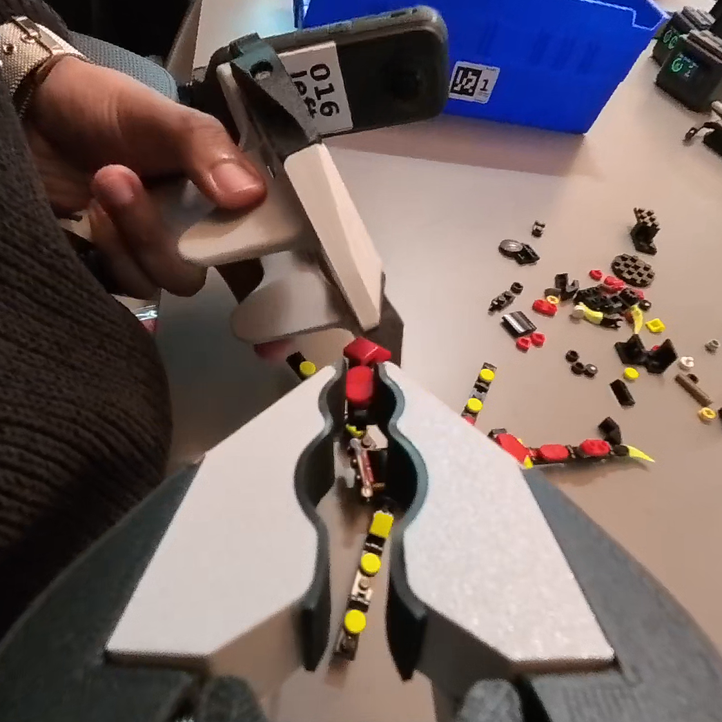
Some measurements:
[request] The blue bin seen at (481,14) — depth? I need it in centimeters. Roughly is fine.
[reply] 43cm
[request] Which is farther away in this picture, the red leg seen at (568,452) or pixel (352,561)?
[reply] the red leg seen at (568,452)
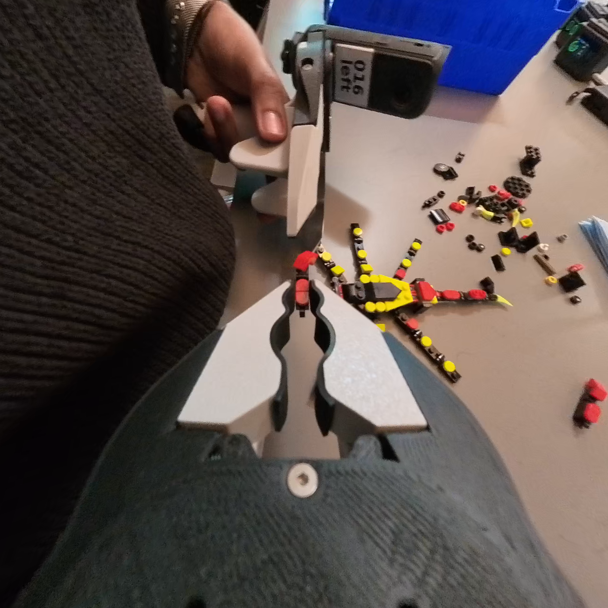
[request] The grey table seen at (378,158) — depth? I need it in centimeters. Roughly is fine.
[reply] 30cm
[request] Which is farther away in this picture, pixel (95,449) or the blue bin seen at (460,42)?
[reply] the blue bin seen at (460,42)
